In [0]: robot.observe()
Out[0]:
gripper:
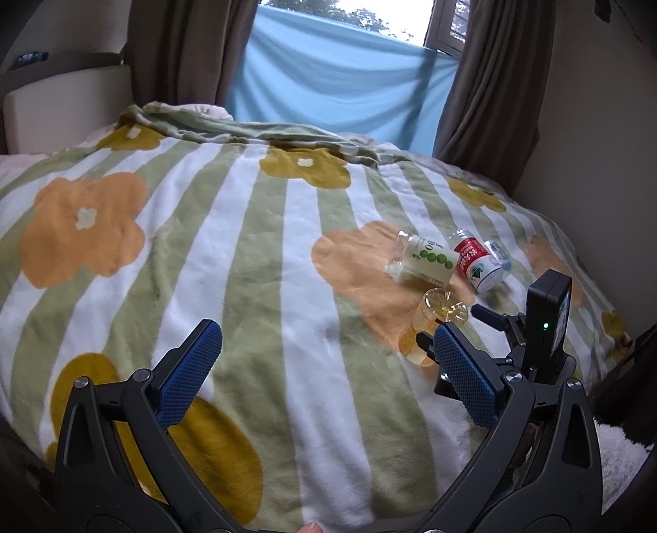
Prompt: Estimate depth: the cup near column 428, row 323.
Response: 10.2 in

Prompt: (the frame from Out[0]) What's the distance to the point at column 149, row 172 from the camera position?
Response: 17.1 in

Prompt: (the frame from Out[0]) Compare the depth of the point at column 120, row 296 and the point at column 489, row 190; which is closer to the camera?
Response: The point at column 120, row 296

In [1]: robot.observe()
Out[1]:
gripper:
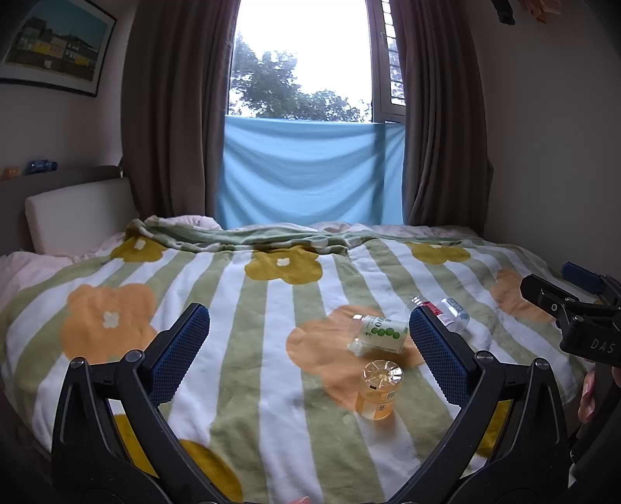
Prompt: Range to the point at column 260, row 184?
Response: 50.0 in

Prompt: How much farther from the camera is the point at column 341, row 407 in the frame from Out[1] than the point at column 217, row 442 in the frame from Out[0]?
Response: 5.9 in

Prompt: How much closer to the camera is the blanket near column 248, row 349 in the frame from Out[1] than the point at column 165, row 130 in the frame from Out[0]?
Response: 6.3 in

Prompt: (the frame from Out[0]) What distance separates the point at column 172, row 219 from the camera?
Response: 14.6 in

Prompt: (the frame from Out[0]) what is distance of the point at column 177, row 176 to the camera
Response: 18.1 in

